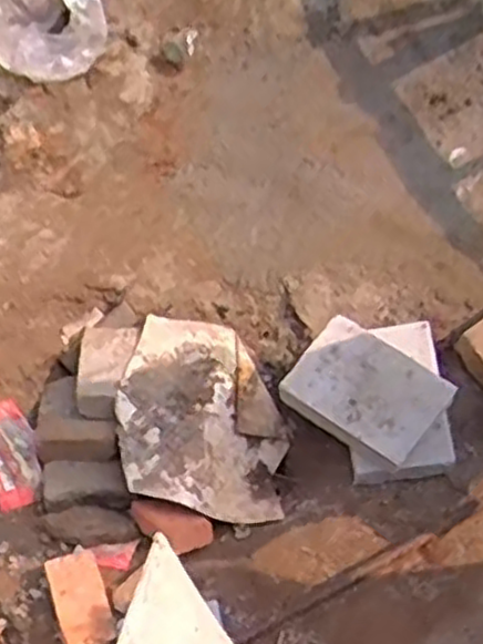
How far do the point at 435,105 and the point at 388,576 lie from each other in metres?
1.282

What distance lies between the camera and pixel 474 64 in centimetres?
208.2

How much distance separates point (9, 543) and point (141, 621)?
86.3cm

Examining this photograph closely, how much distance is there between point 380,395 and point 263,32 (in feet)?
3.397

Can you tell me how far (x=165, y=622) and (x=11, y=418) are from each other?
956 millimetres

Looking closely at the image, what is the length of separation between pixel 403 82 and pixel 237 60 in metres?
0.432

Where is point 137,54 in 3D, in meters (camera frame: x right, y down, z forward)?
(-0.240, -0.585, 2.034)

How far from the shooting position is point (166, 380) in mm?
1585

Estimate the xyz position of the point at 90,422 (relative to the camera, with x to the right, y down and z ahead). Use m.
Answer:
(-0.306, 0.210, 1.605)

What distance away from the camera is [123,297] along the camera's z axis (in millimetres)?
1759

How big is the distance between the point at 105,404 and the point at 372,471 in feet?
1.814

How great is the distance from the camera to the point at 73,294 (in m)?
1.790

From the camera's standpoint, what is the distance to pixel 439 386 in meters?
1.525

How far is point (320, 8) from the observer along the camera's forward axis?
2.220 metres

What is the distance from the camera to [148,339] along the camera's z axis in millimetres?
1660

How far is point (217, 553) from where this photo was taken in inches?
58.22

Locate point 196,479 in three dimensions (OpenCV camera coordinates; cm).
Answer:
(-8.7, 30.6, 150.6)

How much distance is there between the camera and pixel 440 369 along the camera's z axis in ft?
5.093
